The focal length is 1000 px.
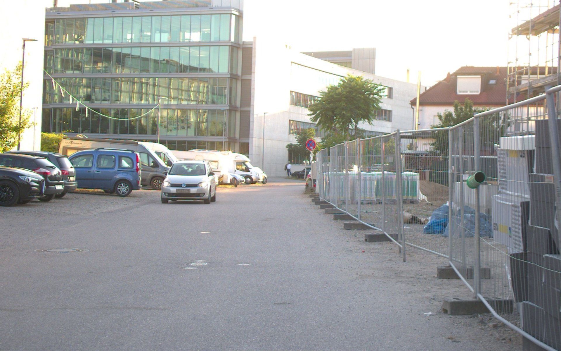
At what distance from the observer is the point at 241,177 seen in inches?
2873

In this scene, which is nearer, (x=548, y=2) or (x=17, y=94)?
(x=548, y=2)

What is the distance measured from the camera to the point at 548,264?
284 inches

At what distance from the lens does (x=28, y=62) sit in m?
44.6

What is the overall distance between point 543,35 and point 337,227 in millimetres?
14651

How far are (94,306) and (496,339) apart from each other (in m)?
4.10

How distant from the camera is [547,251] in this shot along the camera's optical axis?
730 cm

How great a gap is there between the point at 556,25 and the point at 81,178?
16581mm

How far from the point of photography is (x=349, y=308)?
10.4 metres

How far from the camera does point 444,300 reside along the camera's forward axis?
11.2 m

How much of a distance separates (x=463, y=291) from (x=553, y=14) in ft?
67.1

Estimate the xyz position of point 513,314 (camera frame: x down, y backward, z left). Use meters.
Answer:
(1.40, -9.90, -2.33)

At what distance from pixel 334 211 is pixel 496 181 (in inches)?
779

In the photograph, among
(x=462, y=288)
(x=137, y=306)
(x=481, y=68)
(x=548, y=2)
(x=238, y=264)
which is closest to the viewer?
(x=137, y=306)

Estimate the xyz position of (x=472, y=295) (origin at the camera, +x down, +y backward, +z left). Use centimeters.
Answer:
(141, -1150, -222)

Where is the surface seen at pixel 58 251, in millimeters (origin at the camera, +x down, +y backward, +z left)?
(1280, -16156, 3551)

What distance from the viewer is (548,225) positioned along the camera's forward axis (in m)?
7.24

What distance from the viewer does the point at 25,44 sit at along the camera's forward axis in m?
44.4

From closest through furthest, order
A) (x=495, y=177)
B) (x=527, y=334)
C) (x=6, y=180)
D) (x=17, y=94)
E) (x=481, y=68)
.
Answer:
1. (x=527, y=334)
2. (x=495, y=177)
3. (x=6, y=180)
4. (x=17, y=94)
5. (x=481, y=68)

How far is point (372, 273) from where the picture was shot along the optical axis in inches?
535

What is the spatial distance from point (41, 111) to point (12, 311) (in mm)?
37300

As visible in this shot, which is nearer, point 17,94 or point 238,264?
point 238,264

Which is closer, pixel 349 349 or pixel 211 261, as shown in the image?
pixel 349 349
